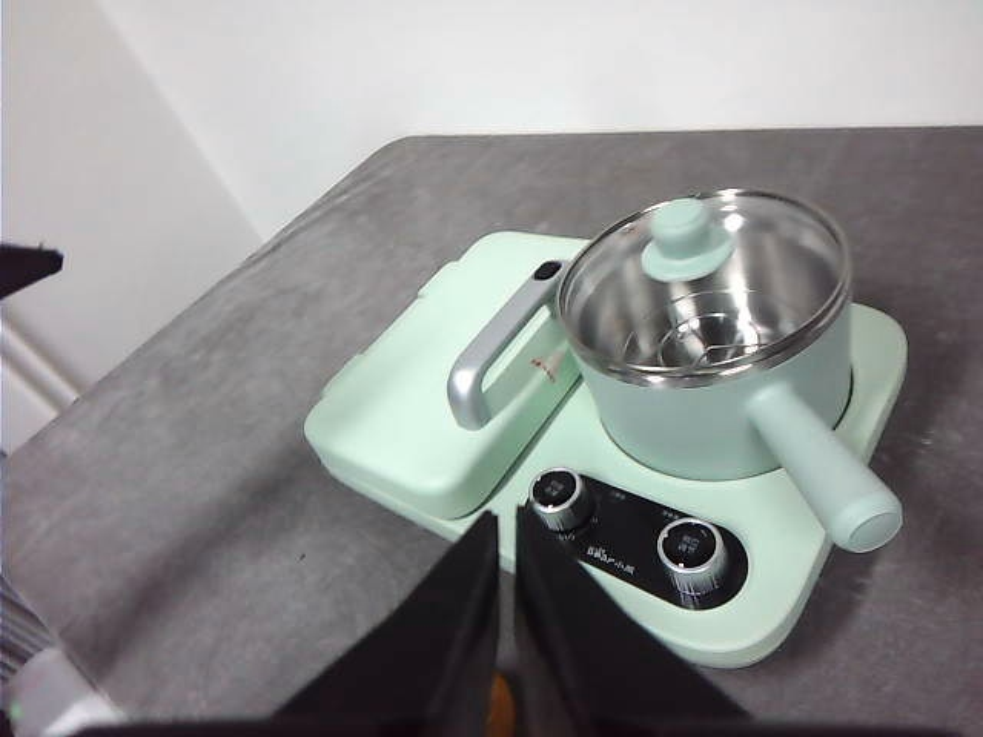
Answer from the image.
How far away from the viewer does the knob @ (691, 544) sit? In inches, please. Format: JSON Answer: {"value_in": 13.9}
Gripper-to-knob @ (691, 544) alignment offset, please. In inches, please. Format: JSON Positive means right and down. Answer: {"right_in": 3.7, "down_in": 5.5}
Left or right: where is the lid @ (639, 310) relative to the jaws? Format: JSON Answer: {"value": "right"}
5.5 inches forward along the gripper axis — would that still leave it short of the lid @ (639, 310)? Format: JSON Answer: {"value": true}
